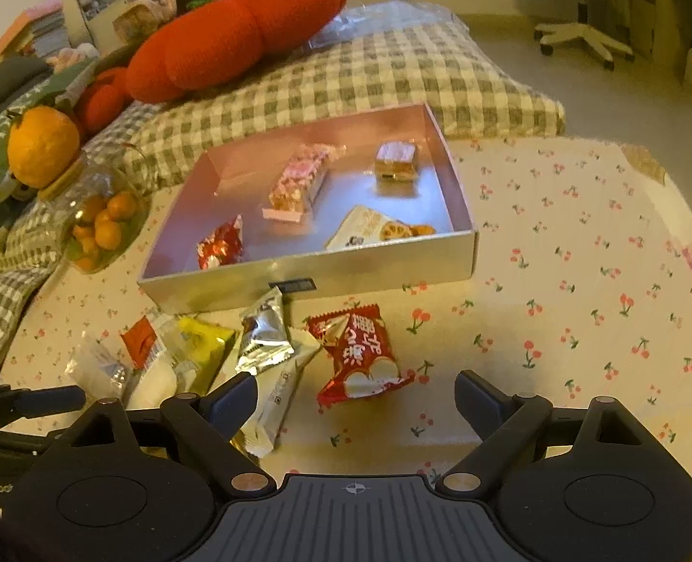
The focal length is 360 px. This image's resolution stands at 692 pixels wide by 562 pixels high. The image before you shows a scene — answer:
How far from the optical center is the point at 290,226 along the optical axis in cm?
32.2

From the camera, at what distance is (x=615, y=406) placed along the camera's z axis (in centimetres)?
7.1

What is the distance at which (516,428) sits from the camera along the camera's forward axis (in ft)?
0.233

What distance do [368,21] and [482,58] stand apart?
0.272 meters

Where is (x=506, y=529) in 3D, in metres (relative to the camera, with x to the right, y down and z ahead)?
(0.024, 0.038, 0.041)

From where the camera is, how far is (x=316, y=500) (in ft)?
0.170

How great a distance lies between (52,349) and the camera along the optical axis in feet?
1.052

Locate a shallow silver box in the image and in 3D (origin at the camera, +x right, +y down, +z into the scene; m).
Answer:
(306,270), at (-0.026, -0.007, 0.238)

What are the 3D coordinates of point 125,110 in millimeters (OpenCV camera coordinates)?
(-490, -379, 629)

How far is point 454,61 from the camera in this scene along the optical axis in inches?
13.84

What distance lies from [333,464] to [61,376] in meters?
0.317

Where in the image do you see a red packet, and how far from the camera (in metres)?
[360, 357], 0.196 metres

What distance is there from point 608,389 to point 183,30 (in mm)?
570

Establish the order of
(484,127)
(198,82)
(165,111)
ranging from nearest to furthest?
1. (484,127)
2. (198,82)
3. (165,111)

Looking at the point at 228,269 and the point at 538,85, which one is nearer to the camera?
the point at 228,269

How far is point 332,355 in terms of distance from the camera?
21.7 centimetres

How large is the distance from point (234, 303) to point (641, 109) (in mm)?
1523

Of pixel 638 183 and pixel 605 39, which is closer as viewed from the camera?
pixel 638 183

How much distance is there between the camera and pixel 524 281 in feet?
0.760
